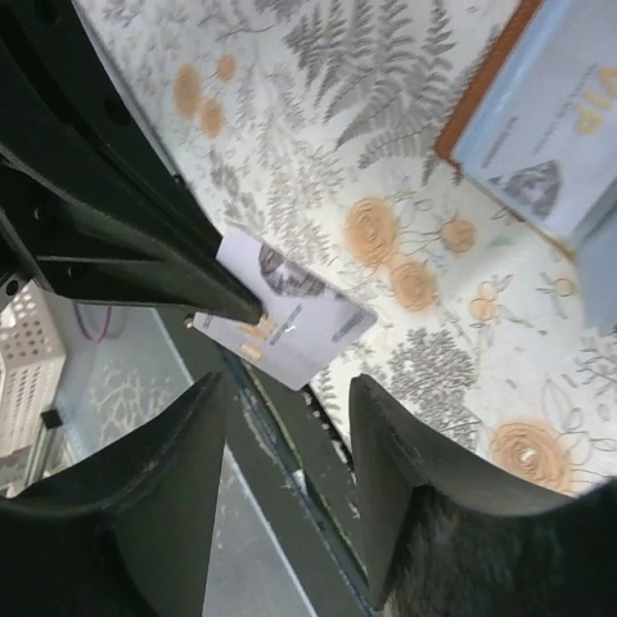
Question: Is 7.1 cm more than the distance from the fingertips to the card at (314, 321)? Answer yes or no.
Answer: yes

